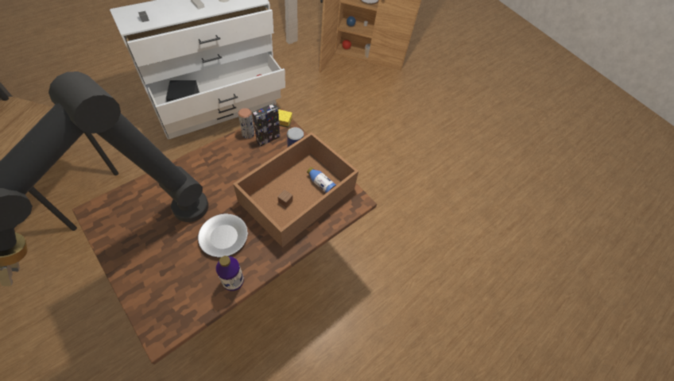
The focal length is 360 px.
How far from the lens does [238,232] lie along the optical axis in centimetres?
130.0

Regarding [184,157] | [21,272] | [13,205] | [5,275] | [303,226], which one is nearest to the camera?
[13,205]

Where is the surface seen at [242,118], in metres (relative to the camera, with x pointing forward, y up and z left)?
(1.451, 0.289, 0.382)

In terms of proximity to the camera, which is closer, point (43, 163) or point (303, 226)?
point (43, 163)

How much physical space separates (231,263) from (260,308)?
0.780 meters

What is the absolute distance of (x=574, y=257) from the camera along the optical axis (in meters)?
2.092

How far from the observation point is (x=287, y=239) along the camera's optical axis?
4.174ft

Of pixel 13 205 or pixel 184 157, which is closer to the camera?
pixel 13 205

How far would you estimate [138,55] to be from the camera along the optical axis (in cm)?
175.4

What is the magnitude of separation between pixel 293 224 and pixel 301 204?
178 mm

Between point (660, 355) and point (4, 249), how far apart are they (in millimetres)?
2689

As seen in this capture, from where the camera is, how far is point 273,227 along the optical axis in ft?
4.026

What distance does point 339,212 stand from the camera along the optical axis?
4.563 feet

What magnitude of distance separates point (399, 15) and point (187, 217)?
2.075 m

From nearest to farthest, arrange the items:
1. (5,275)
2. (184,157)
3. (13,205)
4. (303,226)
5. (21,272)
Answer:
1. (13,205)
2. (5,275)
3. (303,226)
4. (184,157)
5. (21,272)

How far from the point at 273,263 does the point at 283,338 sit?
2.095ft

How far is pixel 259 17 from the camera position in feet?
6.340

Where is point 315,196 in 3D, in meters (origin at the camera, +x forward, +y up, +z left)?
(1.418, -0.023, 0.083)

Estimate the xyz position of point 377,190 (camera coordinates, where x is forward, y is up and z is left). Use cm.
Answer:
(222.8, -0.2, -24.8)

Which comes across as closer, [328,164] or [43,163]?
[43,163]

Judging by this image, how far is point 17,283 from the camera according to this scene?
1.735 metres

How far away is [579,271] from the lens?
6.704 feet

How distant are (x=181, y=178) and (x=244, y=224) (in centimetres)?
27.1
